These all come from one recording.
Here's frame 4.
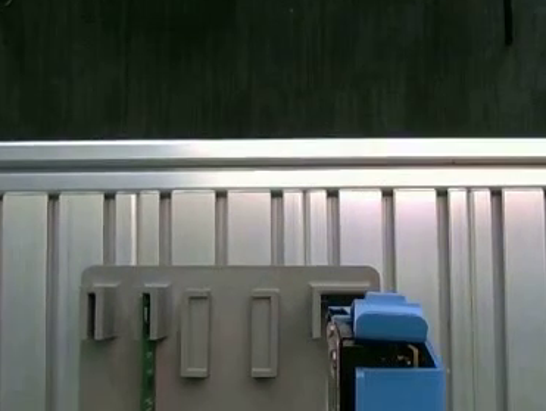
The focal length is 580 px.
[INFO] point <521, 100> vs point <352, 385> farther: point <521, 100>
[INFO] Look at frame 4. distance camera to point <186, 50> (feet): 4.3
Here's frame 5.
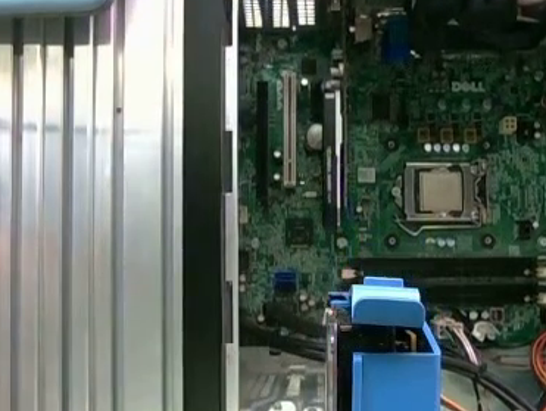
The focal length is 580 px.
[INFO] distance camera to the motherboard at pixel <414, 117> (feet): 1.5
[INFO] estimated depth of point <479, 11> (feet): 1.1
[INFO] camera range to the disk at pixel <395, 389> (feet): 0.4
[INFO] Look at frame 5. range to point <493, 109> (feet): 1.5
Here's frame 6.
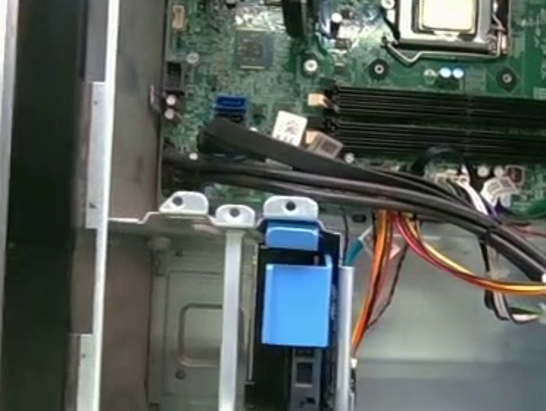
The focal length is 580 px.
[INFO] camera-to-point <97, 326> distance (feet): 0.6
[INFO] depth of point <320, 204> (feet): 0.9
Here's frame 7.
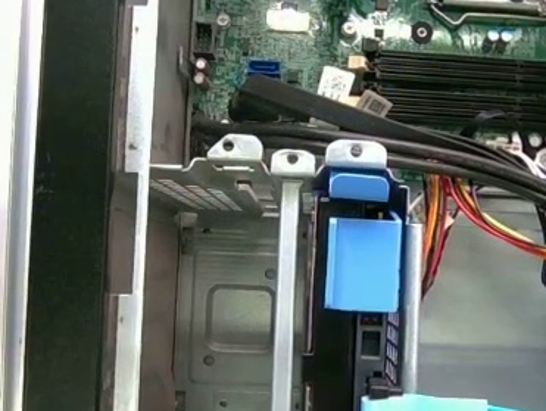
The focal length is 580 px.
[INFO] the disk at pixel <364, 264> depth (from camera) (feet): 0.5
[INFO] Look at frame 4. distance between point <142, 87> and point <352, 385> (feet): 4.1
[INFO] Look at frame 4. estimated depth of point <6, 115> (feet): 4.4
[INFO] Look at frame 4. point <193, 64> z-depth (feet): 4.3
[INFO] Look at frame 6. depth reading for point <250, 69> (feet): 1.1
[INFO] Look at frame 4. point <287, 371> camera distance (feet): 1.3
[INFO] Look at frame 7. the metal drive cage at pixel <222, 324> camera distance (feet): 1.0
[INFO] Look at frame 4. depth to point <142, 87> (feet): 4.3
